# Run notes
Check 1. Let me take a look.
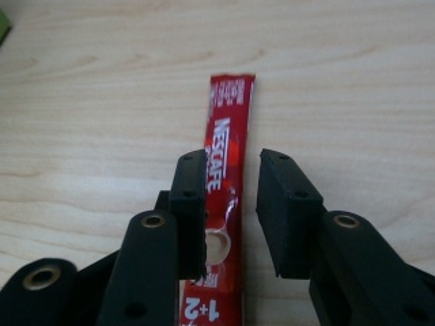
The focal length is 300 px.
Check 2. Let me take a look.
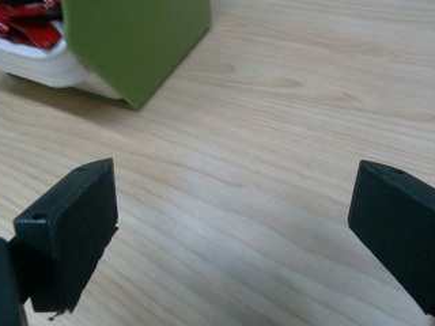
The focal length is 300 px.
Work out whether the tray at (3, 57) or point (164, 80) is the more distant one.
Point (164, 80)
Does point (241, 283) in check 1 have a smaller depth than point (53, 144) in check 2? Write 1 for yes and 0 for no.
1
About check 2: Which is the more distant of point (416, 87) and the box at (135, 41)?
Point (416, 87)
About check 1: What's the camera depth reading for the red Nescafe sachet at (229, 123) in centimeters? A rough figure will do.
Approximately 15 centimetres
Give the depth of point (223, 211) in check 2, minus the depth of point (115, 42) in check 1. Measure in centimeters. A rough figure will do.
-6 centimetres
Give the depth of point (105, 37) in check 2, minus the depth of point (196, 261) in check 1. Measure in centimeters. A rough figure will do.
6 centimetres
